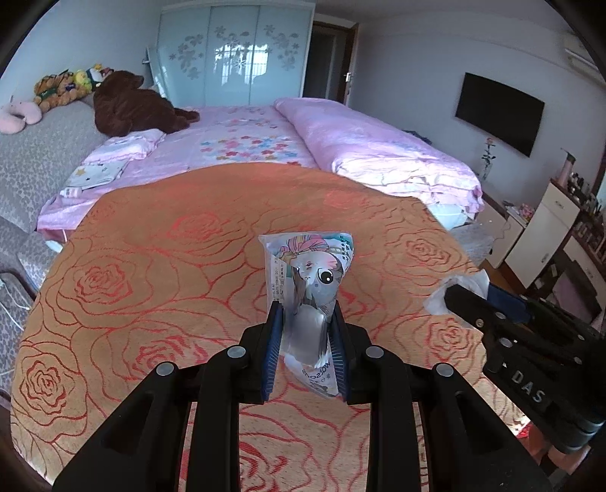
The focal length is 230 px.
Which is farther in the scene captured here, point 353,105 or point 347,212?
point 353,105

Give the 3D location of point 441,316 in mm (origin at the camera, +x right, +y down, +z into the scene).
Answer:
(150, 70, 215)

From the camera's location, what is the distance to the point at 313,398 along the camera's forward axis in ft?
0.475

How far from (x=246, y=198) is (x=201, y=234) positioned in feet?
0.323

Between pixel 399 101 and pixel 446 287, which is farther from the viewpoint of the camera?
pixel 399 101

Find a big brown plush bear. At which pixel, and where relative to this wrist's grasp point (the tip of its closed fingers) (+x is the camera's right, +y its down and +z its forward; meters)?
[128, 106], offset (-0.981, -0.859, 0.711)

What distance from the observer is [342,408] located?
0.460 ft

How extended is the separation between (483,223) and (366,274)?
169.1cm

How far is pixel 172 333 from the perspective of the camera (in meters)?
0.161

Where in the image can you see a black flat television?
[500,113]

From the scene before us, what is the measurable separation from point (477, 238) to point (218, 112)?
6.625ft

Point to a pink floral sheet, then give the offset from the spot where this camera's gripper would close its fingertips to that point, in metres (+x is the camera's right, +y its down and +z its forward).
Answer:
(242,144), offset (-0.268, -0.515, 0.804)

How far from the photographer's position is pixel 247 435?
0.117 m

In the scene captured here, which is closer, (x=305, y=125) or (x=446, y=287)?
(x=446, y=287)

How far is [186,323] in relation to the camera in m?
0.171

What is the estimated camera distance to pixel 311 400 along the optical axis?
143 millimetres

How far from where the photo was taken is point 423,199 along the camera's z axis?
789 millimetres

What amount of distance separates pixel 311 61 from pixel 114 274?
13.215ft

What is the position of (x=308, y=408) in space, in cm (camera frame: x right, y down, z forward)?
(0.4, 11.0, 13.8)

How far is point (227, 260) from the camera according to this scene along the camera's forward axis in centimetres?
23.2

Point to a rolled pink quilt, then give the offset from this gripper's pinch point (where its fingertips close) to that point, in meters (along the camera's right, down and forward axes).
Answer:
[378,151], offset (0.258, -0.376, 0.581)
